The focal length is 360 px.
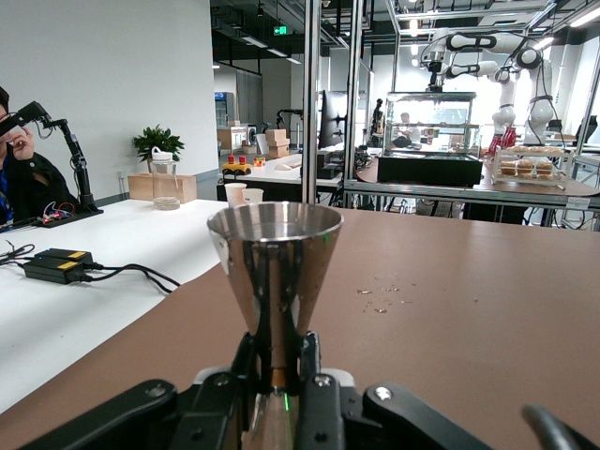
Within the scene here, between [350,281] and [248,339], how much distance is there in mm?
570

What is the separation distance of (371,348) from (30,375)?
43.8 centimetres

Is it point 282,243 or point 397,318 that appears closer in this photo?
point 282,243

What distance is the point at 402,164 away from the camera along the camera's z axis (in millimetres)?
1795

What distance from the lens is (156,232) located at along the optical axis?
3.316ft

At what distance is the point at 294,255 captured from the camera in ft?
0.395

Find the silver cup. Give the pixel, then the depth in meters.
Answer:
(276, 266), 0.121 meters

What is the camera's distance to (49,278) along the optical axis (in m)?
0.708

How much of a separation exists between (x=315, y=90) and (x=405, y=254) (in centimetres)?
64.8

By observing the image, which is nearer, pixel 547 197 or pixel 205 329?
pixel 205 329

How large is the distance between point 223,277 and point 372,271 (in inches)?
12.01

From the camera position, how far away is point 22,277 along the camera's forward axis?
2.378ft

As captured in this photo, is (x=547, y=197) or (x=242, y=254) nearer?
(x=242, y=254)

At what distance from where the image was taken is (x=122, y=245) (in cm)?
91.1

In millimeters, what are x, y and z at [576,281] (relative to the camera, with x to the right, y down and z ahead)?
(548, 105, 721)

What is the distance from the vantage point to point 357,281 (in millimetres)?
708

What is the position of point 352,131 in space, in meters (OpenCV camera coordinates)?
(0.254, -0.504, 1.879)

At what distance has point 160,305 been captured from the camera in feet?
1.989
